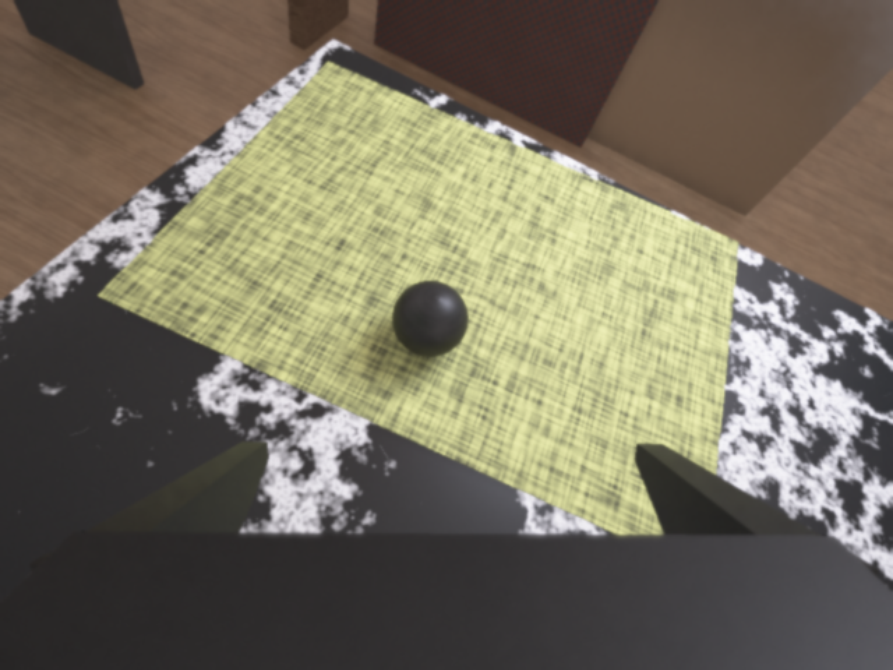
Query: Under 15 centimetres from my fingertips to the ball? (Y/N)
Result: N
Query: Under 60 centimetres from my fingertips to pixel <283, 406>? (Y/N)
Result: Y
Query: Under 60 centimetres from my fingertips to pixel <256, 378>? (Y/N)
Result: Y
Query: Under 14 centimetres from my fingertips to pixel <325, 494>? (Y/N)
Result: N
